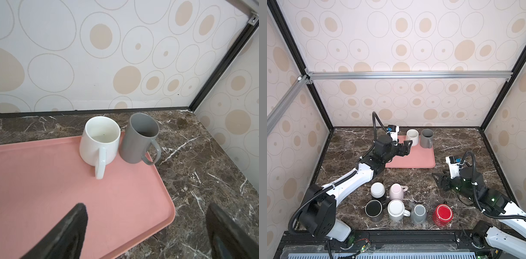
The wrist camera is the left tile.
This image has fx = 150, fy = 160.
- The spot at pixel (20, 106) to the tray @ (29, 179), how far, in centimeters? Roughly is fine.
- 22cm
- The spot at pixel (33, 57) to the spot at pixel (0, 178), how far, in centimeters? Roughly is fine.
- 25cm
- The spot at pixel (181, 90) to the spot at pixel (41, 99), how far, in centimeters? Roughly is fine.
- 55cm
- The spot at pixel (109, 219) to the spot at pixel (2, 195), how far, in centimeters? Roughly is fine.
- 20cm
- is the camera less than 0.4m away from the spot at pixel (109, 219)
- yes
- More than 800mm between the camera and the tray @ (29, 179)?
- no
